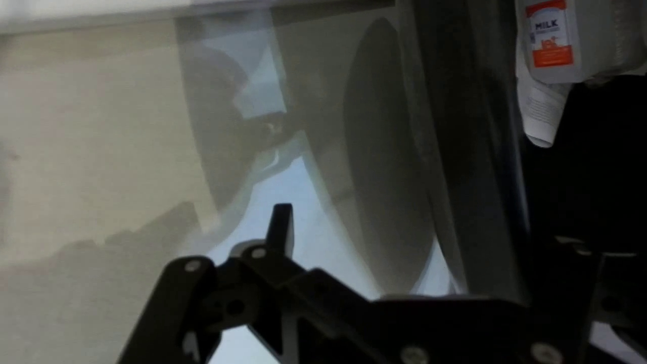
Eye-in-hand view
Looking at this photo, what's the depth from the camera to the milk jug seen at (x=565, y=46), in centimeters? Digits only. 51.0
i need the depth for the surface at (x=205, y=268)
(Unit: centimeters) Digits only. 10.6
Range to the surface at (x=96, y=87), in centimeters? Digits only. 16.9
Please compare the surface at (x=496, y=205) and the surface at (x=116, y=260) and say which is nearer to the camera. surface at (x=496, y=205)
